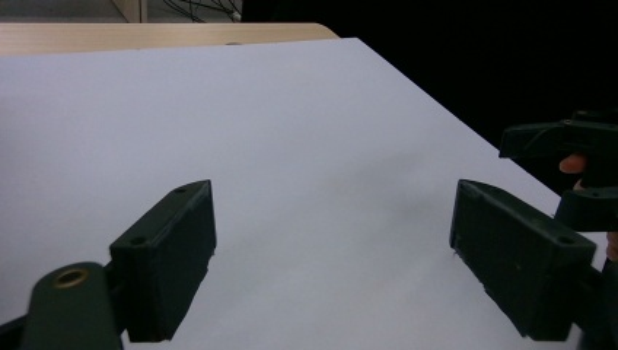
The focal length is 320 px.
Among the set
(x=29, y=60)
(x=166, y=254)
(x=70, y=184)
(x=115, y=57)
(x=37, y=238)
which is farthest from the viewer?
(x=115, y=57)

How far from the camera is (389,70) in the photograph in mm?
561

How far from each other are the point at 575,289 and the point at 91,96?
353mm

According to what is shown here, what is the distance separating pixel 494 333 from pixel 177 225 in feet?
0.97

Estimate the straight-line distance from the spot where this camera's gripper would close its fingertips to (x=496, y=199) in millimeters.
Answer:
50

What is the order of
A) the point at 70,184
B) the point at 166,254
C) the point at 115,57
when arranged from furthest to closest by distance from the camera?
the point at 115,57 > the point at 70,184 > the point at 166,254

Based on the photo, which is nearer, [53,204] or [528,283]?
[528,283]

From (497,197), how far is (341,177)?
0.810ft

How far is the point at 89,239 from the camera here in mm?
207

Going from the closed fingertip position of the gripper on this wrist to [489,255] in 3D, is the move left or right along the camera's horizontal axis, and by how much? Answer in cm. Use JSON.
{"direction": "right", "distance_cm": 3.9}

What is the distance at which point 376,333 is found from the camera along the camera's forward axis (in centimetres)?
23.2

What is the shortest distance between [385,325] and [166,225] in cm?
21.5

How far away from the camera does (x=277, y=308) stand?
22.0 centimetres

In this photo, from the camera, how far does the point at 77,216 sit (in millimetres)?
215

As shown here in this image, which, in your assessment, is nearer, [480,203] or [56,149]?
[480,203]

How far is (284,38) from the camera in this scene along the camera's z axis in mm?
548

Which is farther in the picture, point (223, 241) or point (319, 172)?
point (319, 172)

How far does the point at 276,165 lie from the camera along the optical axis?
31.0 centimetres

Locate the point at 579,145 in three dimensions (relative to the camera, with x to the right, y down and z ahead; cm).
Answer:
(19.1, -2.1, 22.2)

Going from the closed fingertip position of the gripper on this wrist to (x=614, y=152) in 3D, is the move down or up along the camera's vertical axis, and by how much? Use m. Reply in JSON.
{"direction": "up", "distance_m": 0.023}

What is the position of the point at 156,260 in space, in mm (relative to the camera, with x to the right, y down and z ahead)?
(-32, 18, 66)

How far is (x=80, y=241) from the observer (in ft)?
0.67

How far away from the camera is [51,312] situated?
2.09 inches

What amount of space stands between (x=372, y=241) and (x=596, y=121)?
190 millimetres

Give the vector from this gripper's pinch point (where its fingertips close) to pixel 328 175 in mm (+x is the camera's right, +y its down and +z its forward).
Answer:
(11, -7, 212)

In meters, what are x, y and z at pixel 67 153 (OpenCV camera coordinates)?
(-0.187, -0.017, 0.243)
